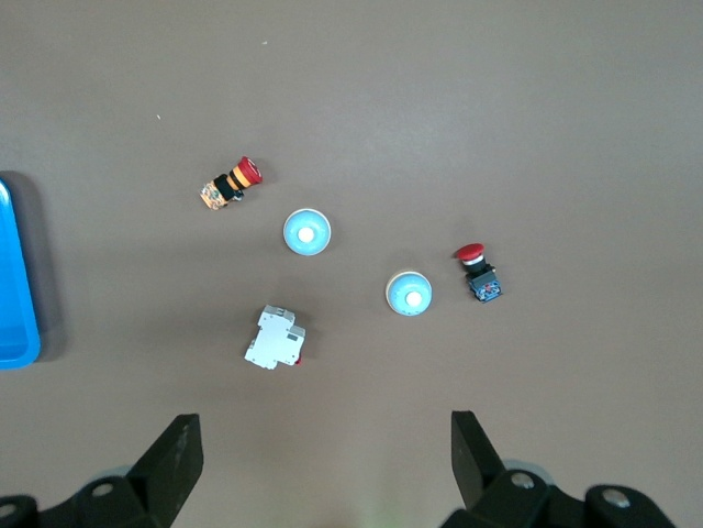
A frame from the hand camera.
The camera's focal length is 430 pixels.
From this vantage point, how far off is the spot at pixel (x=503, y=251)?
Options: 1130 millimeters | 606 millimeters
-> 606 millimeters
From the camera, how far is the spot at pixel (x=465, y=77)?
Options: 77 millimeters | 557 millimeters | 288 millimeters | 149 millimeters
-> 557 millimeters
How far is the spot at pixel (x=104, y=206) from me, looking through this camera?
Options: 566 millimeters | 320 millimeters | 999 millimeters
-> 566 millimeters
